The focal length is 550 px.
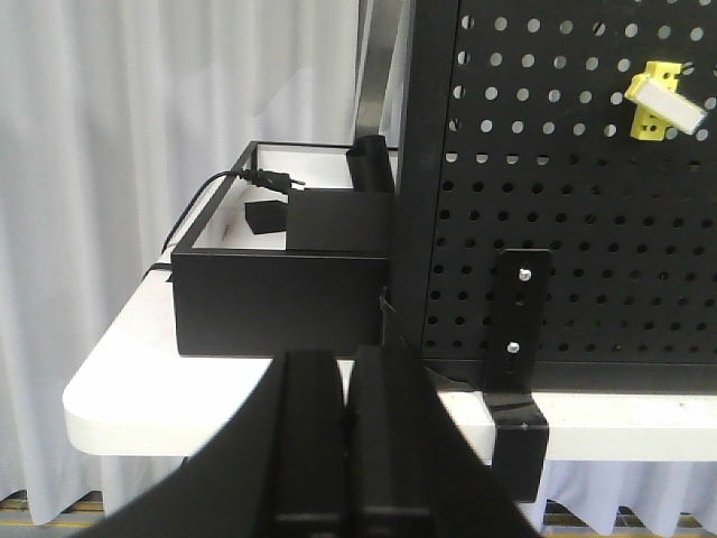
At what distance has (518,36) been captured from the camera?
0.269 m

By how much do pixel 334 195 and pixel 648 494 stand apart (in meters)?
1.335

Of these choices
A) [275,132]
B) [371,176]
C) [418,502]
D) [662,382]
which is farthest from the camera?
[275,132]

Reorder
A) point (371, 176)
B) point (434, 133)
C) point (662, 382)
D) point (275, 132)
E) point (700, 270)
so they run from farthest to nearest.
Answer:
point (275, 132), point (371, 176), point (662, 382), point (700, 270), point (434, 133)

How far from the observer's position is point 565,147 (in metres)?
0.288

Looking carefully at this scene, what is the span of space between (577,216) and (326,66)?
0.754 m

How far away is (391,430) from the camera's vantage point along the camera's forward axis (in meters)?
0.085

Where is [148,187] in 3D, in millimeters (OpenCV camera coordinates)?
(-371, -108, 1043)

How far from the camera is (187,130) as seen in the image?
3.309 ft

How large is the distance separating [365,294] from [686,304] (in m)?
0.187

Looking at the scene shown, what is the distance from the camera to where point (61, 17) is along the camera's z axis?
35.88 inches

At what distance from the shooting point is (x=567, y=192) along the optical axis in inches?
11.78

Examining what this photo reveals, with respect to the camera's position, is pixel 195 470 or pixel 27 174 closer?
pixel 195 470

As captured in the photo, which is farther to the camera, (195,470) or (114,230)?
(114,230)

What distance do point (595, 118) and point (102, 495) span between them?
1310 mm

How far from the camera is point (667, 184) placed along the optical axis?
0.973 feet

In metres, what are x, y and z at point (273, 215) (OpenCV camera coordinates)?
(-0.069, -0.028, 0.530)

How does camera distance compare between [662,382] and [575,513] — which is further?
[575,513]

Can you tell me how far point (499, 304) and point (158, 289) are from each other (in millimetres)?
274

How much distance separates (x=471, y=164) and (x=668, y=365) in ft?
0.590

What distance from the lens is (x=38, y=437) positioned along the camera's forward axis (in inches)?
46.49

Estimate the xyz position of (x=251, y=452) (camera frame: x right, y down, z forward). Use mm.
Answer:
(-13, 28, 75)

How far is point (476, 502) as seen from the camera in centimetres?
6.8
